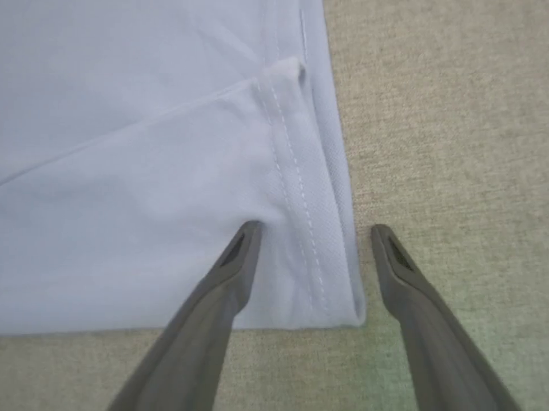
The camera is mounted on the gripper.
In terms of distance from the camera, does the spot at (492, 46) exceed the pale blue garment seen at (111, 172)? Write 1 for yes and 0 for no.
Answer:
0
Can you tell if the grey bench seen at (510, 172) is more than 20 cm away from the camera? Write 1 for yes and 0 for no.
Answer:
0
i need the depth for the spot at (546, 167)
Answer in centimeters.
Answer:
About 9.4 cm.
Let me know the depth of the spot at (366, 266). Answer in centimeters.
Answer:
11.0 cm.
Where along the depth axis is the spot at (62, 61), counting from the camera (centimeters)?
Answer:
That's 15.2 cm.
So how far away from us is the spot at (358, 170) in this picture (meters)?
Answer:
Roughly 0.113 m from the viewpoint.
